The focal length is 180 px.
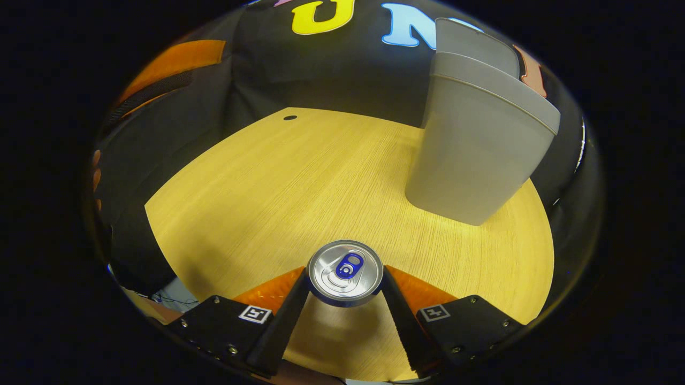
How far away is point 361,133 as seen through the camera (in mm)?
471

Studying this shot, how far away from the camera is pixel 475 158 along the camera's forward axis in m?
0.173

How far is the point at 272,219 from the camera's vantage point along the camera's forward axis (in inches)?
10.13

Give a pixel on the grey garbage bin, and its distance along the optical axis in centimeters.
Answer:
(476, 149), 16.4 centimeters

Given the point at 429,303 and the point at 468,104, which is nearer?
the point at 429,303

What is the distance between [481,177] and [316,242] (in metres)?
0.265

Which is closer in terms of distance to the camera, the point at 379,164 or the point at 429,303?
the point at 429,303

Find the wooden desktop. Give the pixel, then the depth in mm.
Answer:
(278,187), 307 mm

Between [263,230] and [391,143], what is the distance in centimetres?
39.3

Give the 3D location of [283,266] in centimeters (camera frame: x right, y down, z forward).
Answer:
(-8.4, 10.6, 20.4)

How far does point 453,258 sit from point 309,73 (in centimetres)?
77.8

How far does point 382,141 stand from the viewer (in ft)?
1.441

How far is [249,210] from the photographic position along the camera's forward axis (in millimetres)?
266

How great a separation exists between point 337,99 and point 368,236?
597 mm

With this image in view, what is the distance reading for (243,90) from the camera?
0.581 meters

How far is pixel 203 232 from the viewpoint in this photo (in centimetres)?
22.6

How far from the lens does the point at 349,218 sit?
0.265m

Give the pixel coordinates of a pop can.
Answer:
(344, 271)

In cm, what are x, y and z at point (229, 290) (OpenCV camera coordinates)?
(-16.6, 15.0, 16.7)

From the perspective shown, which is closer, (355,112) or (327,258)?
(327,258)
